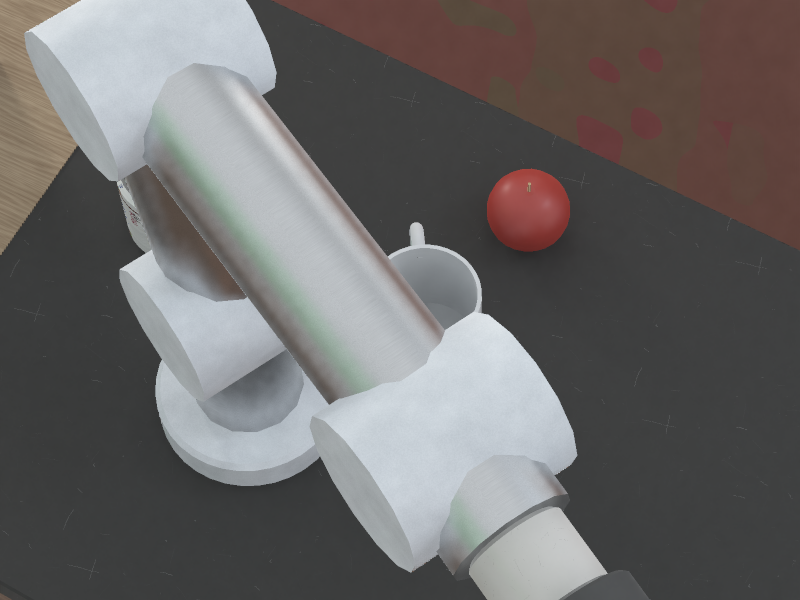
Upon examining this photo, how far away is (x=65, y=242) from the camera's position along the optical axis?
1.837 m

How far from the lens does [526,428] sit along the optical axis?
132.3cm

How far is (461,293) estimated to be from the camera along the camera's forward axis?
69.40 inches

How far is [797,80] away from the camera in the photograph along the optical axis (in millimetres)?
2201

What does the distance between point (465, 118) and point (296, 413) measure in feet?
1.002

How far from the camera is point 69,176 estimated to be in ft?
6.119

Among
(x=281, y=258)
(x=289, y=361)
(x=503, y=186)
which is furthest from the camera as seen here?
(x=503, y=186)

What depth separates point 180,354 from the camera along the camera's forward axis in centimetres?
157.3

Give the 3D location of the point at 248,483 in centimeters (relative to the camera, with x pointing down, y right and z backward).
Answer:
(13.5, -11.1, -172.8)

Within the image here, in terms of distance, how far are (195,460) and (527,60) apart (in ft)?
2.770

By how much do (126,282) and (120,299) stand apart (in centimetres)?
21.4

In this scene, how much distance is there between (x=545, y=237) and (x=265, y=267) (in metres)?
0.461

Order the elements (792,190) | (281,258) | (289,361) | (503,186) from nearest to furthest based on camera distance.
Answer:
(281,258) → (289,361) → (503,186) → (792,190)

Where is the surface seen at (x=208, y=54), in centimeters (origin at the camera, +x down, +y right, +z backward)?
(-14.6, -11.4, -140.1)

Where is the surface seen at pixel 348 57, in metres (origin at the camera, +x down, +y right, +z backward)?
(-0.197, -0.042, -1.911)

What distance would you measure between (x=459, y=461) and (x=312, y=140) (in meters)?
0.614

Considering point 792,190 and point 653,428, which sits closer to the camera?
point 653,428

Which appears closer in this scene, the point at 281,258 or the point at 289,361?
the point at 281,258

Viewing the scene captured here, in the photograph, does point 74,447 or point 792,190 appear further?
point 792,190

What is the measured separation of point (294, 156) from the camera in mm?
1389

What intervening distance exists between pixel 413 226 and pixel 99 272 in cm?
25.6

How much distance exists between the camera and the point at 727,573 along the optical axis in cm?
169.4

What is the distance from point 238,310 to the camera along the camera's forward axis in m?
1.559
